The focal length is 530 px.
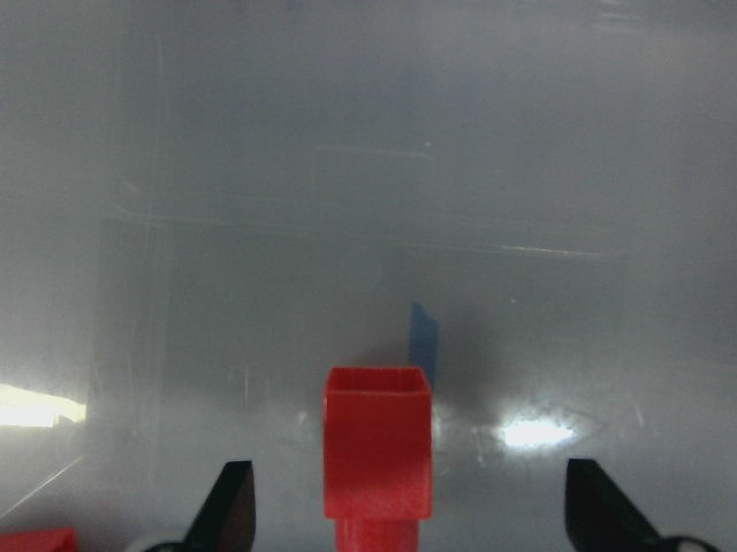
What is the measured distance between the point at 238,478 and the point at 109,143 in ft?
0.398

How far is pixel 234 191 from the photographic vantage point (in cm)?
18.3

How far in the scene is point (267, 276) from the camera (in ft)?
0.607

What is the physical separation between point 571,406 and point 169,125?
171 millimetres

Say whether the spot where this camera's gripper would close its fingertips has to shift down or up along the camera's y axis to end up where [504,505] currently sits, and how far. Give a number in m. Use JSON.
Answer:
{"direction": "down", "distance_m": 0.024}

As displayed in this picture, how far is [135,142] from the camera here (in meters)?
0.182

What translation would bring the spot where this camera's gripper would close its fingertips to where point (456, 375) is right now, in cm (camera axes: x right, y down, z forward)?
(1.8, -2.3, 2.8)

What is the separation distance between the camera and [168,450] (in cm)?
18.7

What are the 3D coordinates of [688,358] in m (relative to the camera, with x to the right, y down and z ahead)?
(0.112, 0.030, 0.189)

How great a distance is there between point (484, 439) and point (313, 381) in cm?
6.4

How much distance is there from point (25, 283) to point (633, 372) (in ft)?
0.706

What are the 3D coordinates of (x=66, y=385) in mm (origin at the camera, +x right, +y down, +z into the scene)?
(-107, 39, 186)

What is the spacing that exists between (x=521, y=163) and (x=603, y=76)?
41mm

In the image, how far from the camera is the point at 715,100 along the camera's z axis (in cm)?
18.5

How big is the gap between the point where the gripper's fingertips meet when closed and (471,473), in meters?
0.040

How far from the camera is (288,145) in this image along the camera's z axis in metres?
0.183

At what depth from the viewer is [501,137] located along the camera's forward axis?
0.604ft

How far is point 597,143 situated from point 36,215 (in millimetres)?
195

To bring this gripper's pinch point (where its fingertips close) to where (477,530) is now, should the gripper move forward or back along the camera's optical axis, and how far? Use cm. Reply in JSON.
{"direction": "forward", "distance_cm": 3.1}

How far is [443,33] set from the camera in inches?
7.15

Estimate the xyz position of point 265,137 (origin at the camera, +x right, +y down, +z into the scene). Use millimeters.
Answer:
(-37, -47, 182)

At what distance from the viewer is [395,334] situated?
187 mm
